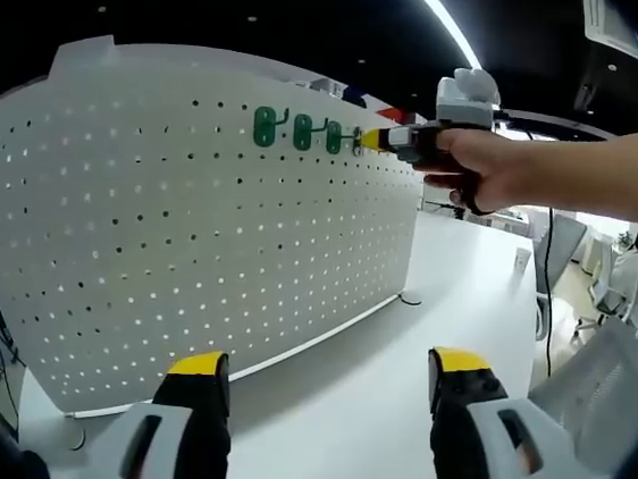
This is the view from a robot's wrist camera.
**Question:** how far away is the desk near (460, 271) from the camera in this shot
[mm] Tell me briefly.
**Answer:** In this image, the depth of the desk near (460, 271) is roughly 689 millimetres.

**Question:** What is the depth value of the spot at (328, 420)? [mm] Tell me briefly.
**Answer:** The spot at (328, 420) appears at a camera distance of 229 millimetres.

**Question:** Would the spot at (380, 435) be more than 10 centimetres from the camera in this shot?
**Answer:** Yes.

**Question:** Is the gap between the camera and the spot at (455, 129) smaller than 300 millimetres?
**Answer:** Yes.

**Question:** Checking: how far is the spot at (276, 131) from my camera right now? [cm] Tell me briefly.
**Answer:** The spot at (276, 131) has a depth from the camera of 24.1 centimetres.

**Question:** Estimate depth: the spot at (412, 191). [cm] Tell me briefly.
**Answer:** The depth of the spot at (412, 191) is 46.8 centimetres.

